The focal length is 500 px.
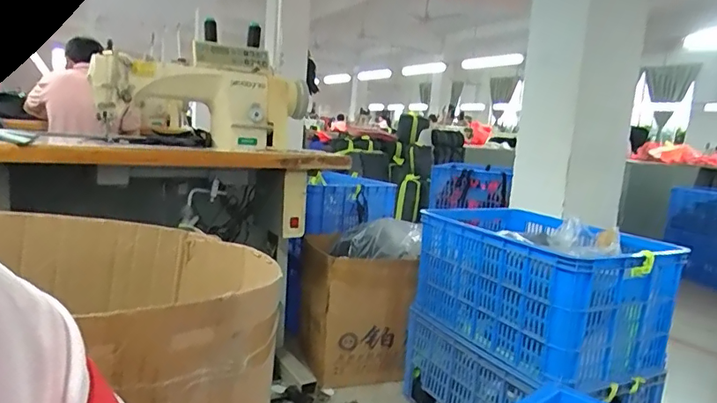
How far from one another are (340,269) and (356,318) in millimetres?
156

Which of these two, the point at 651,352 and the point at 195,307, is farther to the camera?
the point at 651,352

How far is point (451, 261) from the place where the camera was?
4.440 feet

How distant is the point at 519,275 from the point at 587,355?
8.55 inches

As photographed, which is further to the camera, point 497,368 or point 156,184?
point 156,184

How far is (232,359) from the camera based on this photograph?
54.2cm

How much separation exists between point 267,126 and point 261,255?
0.643 m

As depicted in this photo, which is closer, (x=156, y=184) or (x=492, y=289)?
(x=492, y=289)

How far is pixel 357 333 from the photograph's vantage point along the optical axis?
1.514m

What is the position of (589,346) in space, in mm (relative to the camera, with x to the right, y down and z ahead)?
(499, 313, 1075)

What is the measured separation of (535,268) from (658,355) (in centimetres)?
38.0

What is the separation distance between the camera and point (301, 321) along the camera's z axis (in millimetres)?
1624

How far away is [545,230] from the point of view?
1473mm

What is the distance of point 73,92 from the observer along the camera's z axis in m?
2.126

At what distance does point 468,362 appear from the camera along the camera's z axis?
1281mm

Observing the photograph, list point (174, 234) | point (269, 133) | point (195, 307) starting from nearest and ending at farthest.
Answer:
point (195, 307)
point (174, 234)
point (269, 133)

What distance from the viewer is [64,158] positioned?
108.2 centimetres

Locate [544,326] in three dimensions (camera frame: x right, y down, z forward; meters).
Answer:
(0.409, 0.274, 1.093)

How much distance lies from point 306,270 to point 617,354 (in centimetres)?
92.7

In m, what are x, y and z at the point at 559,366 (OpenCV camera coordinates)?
(0.432, 0.354, 1.067)

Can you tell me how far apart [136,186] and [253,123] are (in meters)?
0.377

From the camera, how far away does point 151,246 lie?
953 mm

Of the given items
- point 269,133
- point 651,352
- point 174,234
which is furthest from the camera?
point 269,133
